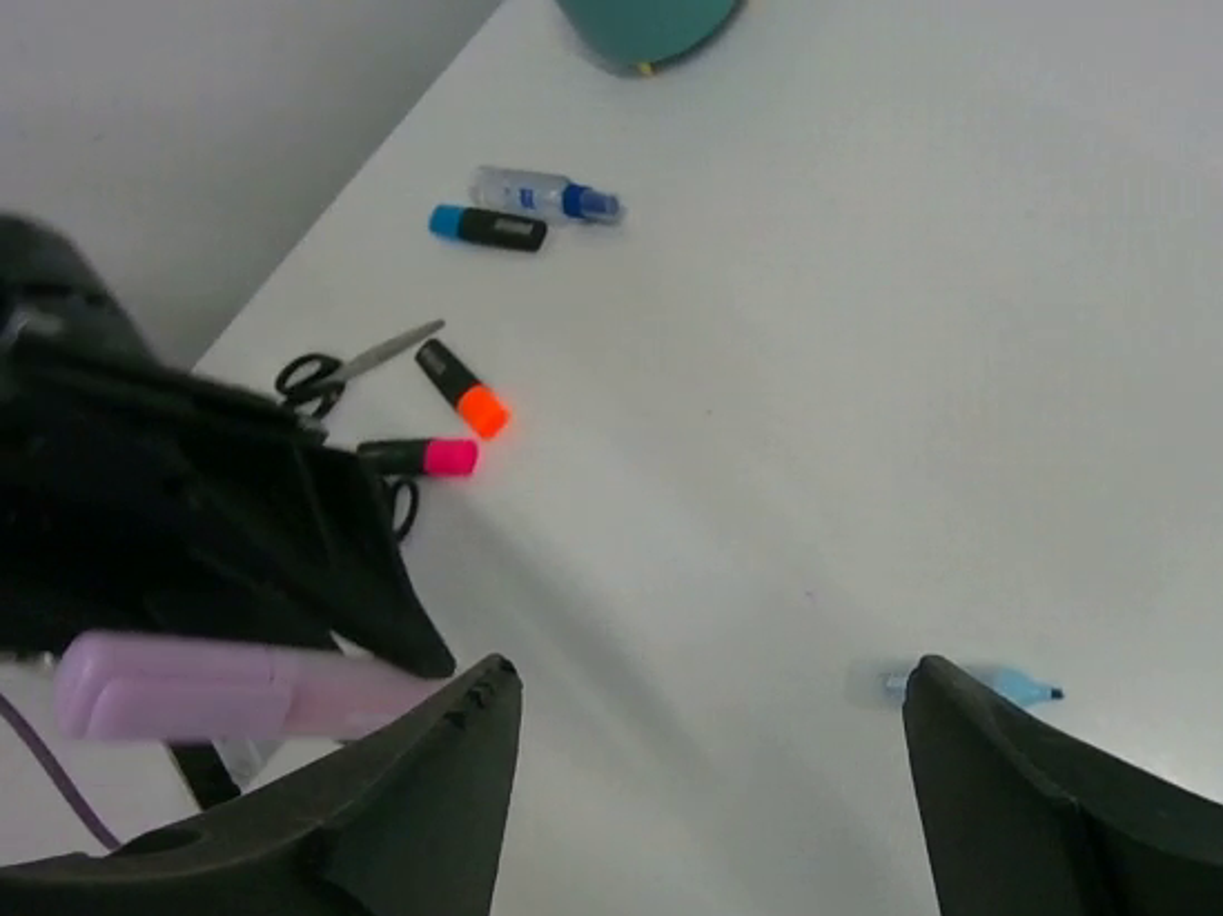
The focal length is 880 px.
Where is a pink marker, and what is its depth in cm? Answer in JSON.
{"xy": [165, 689], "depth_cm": 18.7}
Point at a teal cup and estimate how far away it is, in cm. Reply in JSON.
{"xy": [631, 32], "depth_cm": 61.0}
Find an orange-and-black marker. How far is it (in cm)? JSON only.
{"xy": [473, 400], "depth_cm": 60.0}
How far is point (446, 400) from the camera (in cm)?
61.9
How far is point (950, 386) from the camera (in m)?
0.486
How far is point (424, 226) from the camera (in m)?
0.701
